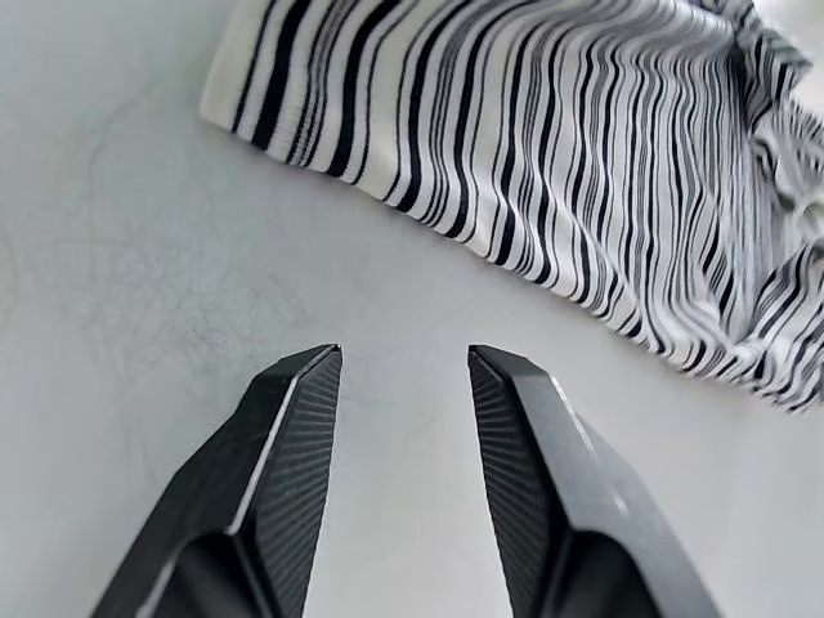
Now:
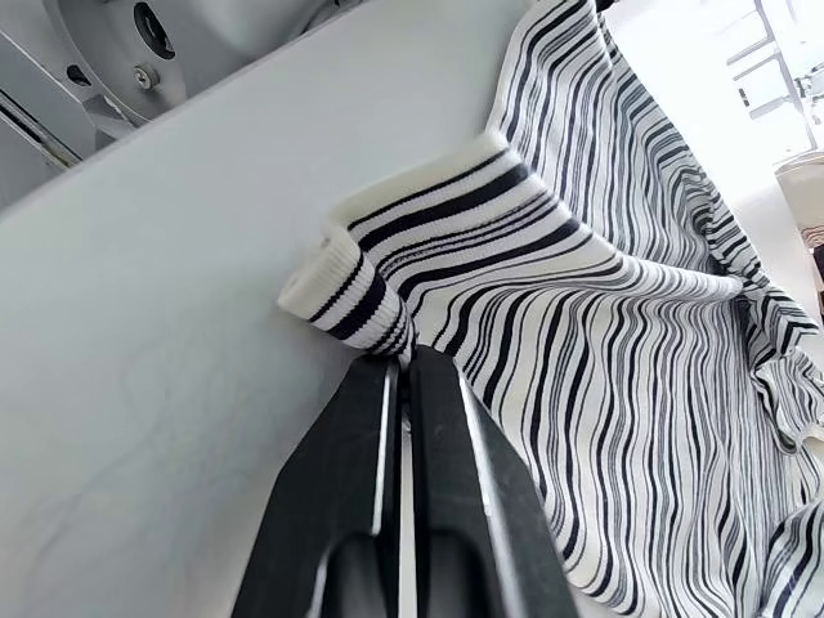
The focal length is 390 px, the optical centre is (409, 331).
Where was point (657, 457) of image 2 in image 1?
[626, 205]
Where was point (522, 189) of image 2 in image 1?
out of view
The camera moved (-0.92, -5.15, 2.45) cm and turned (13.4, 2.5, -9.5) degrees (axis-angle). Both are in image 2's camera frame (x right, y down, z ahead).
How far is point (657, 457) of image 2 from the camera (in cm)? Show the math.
Match in image 1: (626, 205)
Lens distortion: small
Corrected for the turn = (626, 205) rotated by (-13.4, -2.5, 9.5) degrees = (607, 335)
Parallax in y = 335 - 457 = -122 px
Pixels from centre = 335 - 331 = 4 px
Depth = (focal length · move down - pixels from centre · move ahead) / parallax = (390 · (-5.15) - 4 · 2.45) / (-122) = (-2008.5 - 9.8) / (-122) = -2018.3 / (-122) = 16.5 cm
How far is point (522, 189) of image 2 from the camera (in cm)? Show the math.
Match in image 1: out of view, so can't triangulate
Depth ≈ 10.1 cm
